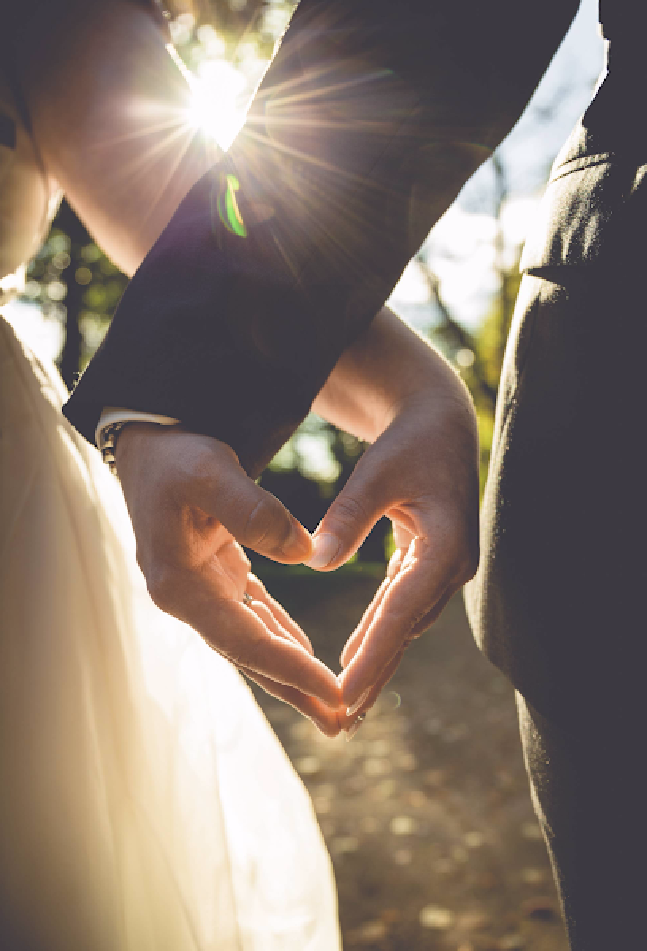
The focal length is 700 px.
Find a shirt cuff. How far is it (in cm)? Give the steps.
Pixel: (130, 419)
Edges: (99, 420), (178, 420)
Apparent size = 178 - 99 = 79 px
Actual size ≈ 3.8 cm
Distance = focal length · actual size / apparent size = 700 · 3.8 / 79 = 33.7 cm
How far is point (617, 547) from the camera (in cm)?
30.1
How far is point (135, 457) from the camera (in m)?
0.325
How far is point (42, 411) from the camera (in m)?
0.465
